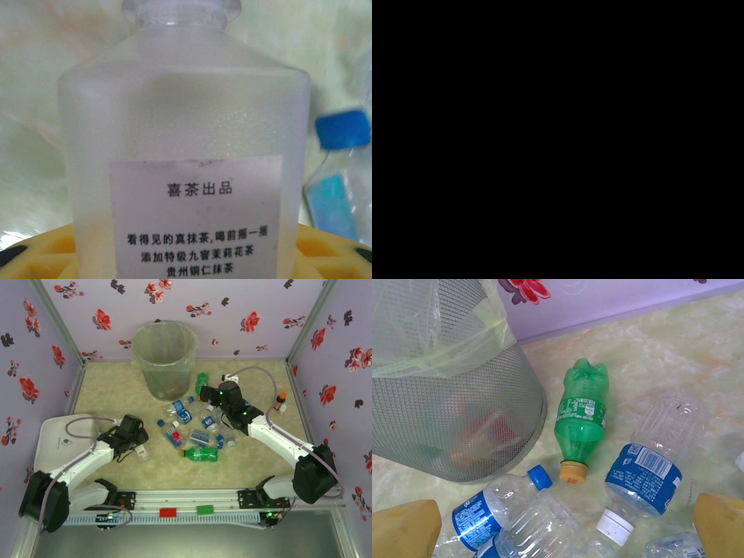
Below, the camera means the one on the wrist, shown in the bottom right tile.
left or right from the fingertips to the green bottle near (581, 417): right
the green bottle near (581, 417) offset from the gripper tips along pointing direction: 8 inches
